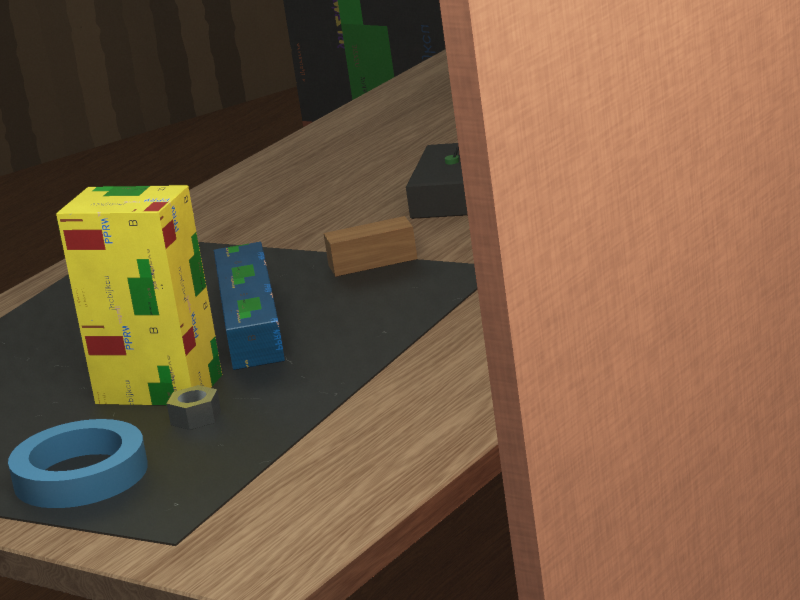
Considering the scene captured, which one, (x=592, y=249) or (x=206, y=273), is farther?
(x=206, y=273)

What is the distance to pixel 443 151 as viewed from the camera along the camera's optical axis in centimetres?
236.8

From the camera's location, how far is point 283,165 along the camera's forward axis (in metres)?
2.513

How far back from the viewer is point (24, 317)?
7.189 ft

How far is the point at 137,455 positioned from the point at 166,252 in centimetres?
17.8

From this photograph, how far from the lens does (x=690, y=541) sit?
1.587 metres

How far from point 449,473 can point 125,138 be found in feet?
12.247

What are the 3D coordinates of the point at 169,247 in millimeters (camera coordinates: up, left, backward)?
(44, 191, -1898)

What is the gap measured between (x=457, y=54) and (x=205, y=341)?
0.711 meters

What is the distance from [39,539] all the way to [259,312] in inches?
13.58

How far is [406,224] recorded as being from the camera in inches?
86.05

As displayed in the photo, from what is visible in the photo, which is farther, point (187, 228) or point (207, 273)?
point (207, 273)

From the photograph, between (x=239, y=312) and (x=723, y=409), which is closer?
(x=723, y=409)

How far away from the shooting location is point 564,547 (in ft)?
4.742

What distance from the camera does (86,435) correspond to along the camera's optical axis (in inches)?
73.98

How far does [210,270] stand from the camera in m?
2.240

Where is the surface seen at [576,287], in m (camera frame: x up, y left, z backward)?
(0.008, -0.110, -1.420)
